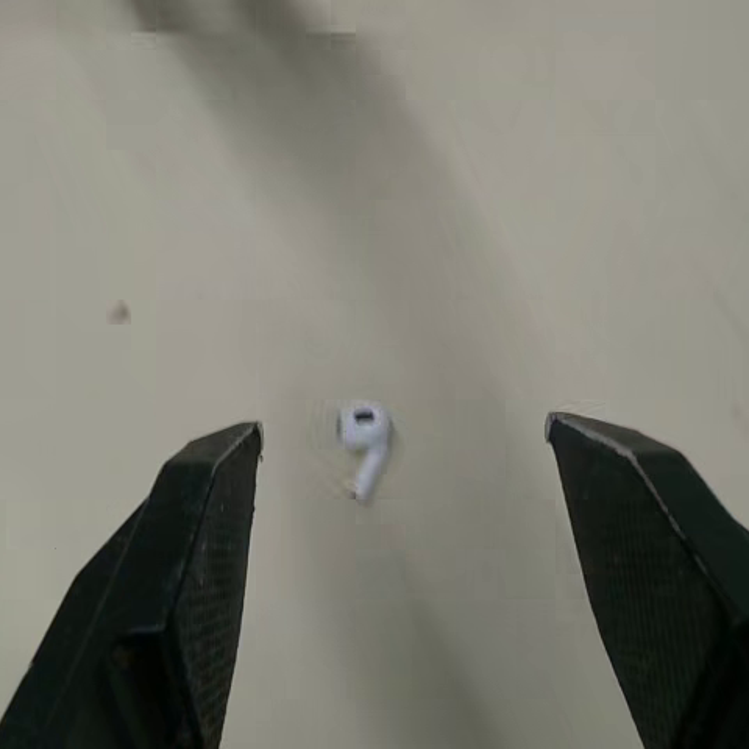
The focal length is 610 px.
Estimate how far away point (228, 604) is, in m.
0.077
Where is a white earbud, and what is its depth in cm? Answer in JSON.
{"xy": [364, 422], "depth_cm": 20.1}
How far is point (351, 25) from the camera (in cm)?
23.5
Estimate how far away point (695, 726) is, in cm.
6.3
